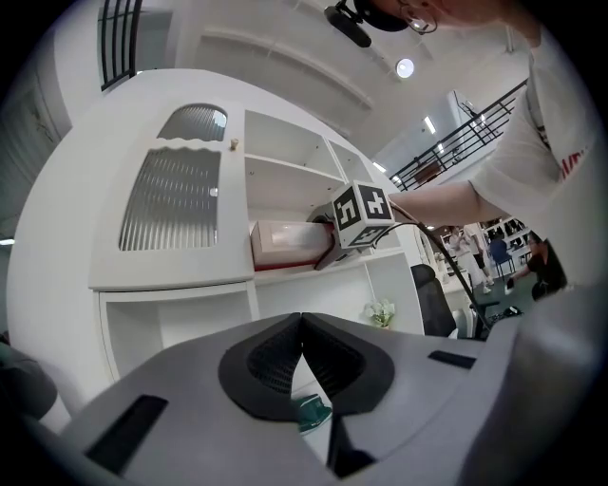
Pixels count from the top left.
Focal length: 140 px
distance camera the spot at pixel (216, 140)
Answer in centimeters. Spell it out.
=> Twenty-eight centimetres.
distance camera the spot at pixel (326, 115)
Answer in centimeters. Spell it out.
=> Three hundred sixty-one centimetres.
distance camera the spot at pixel (254, 340)
Answer in centimeters. Spell it out.
=> Seven centimetres.
distance camera the spot at pixel (393, 158)
Answer in centimeters. Spell it out.
=> Four hundred thirty-one centimetres.
distance camera the box @ (285, 242)
Answer in centimeters. Spell it out.
=> Twenty-four centimetres.
distance camera the spot at pixel (417, 281)
Answer in centimeters. Spell it out.
=> Eighty-six centimetres.
From the viewpoint of this shot, is the spot at pixel (190, 296) under 12 centimetres away? True or false?
=> False.
